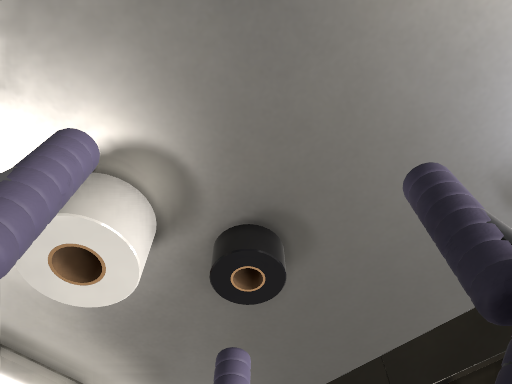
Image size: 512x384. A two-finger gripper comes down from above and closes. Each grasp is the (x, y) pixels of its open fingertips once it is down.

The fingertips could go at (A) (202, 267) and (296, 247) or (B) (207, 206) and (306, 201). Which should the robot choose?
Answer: A

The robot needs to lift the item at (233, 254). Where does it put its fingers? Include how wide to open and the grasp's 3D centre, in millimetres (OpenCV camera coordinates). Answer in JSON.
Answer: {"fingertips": [[198, 257], [297, 258]], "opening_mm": 77, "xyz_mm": [-6, 51, 304]}

